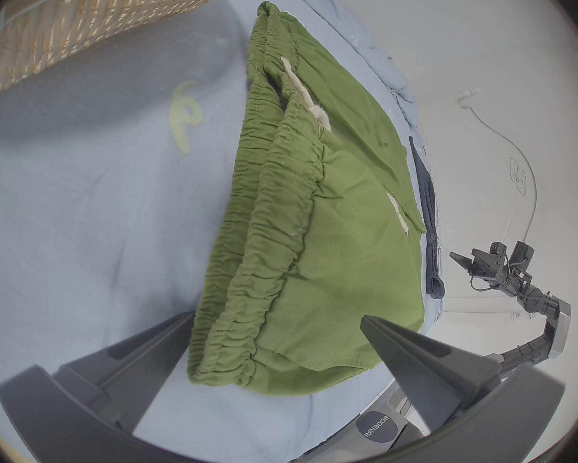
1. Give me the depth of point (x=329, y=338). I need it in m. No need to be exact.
about 0.10 m
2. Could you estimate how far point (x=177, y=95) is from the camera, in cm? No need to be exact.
about 8 cm
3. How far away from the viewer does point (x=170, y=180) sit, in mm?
about 77 mm
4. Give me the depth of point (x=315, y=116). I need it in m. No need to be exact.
about 0.10 m
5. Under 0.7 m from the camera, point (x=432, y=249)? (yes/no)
yes
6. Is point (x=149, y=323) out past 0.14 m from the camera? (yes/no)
no
